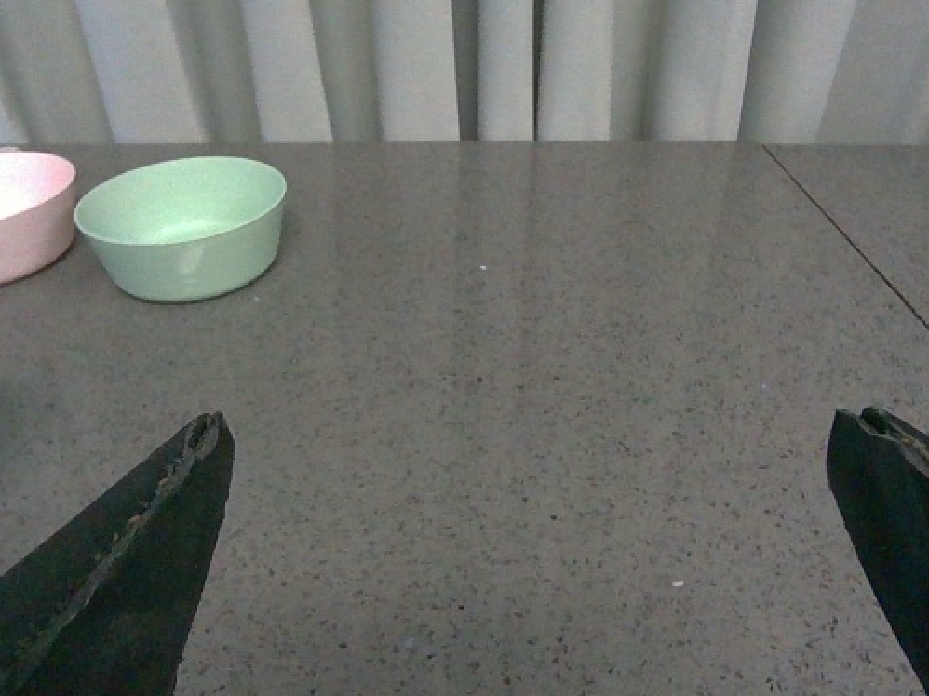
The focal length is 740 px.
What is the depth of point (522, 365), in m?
0.36
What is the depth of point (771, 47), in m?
0.61
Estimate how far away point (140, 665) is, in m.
0.08
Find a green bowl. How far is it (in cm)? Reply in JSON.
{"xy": [185, 252], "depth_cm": 38.7}
